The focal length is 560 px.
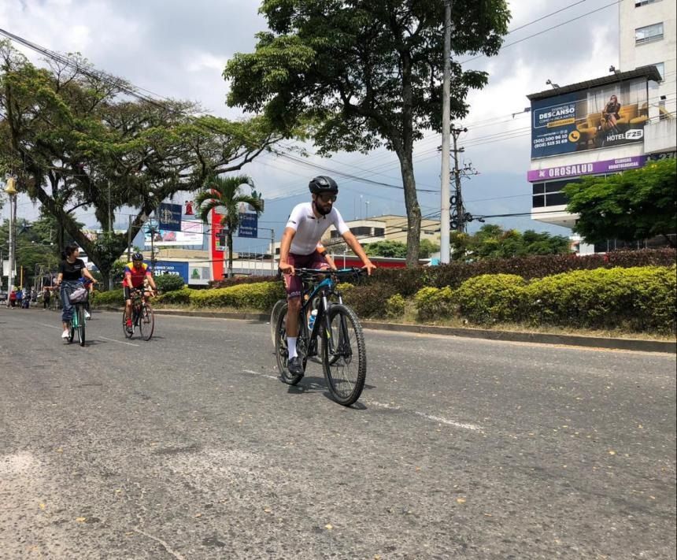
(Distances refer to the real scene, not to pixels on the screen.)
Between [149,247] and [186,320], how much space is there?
135ft

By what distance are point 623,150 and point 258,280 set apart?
1976cm

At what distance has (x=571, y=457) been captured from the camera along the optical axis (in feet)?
6.46

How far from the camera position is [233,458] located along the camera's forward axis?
2959 mm

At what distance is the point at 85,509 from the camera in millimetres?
2400

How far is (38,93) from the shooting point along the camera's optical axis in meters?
25.5

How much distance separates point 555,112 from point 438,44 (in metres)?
14.4

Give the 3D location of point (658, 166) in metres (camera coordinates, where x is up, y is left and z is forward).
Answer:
(0.17, -0.49, 0.85)

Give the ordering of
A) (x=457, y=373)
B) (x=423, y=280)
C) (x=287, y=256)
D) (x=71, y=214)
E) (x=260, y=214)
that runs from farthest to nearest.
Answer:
(x=71, y=214) → (x=260, y=214) → (x=423, y=280) → (x=457, y=373) → (x=287, y=256)

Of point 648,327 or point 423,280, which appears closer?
point 648,327

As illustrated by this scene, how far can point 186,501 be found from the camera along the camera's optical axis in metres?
2.45

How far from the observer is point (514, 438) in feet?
9.34

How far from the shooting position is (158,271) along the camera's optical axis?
49.7 m

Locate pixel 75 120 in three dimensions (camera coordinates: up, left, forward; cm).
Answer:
(768, 1266, 2706)

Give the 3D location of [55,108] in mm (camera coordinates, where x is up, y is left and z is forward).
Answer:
(8146, 13433, 26719)

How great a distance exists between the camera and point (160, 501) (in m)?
2.45

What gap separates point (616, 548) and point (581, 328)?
824mm

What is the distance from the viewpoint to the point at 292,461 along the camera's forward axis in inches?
113

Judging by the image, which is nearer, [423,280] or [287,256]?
[287,256]

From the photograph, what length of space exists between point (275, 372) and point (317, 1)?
448 inches

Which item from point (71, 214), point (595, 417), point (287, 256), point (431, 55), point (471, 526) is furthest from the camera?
point (71, 214)

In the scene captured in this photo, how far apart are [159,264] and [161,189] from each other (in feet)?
83.6

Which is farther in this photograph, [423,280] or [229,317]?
[229,317]
